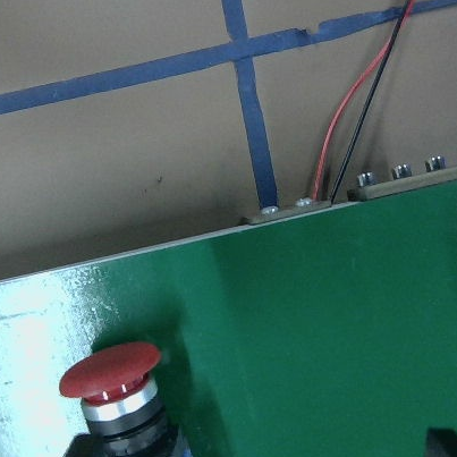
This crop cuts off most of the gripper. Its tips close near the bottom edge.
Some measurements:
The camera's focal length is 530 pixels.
approach-axis distance from fingertips to the red cap located at (x=115, y=372) (centimeters):
4.2
the red cap located at (x=115, y=372) lateral side relative to the gripper:
left
